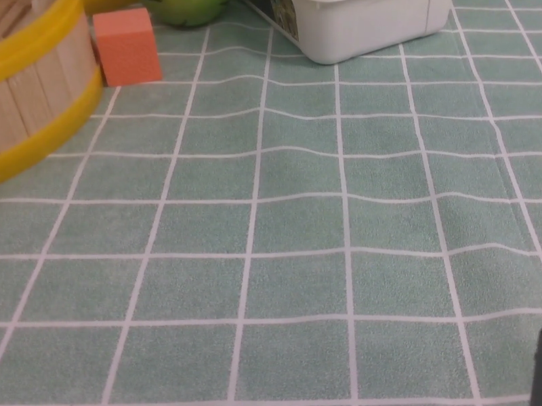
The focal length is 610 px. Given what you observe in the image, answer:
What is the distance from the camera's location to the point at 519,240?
11.61 inches

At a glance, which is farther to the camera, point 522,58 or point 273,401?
point 522,58

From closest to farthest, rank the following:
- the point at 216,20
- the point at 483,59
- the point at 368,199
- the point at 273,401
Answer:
1. the point at 273,401
2. the point at 368,199
3. the point at 483,59
4. the point at 216,20

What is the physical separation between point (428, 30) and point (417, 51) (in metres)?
0.022

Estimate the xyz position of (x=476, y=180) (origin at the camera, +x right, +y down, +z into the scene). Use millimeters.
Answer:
(114, -13, 332)

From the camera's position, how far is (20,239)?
0.315 metres

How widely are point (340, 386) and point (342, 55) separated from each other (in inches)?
10.15

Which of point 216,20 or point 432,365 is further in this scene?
point 216,20

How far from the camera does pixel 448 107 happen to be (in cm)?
38.9

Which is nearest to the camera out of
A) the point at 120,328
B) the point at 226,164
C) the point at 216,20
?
the point at 120,328

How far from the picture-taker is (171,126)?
15.06 inches

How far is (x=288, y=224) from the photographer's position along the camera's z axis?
312 millimetres

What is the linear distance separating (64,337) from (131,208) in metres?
0.082

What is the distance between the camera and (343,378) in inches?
9.54

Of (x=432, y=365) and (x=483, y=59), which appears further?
(x=483, y=59)

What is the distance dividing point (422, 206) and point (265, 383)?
0.130m

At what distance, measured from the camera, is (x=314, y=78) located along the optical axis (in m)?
0.418

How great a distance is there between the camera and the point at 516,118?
0.378 meters

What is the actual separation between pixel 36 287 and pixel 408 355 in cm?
16.9

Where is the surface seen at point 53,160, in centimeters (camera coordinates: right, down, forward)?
(-12.1, -2.3, 36.1)

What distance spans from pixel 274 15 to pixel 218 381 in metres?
0.294

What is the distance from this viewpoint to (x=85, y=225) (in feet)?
1.050

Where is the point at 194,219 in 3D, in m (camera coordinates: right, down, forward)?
(-0.039, 0.009, 0.319)
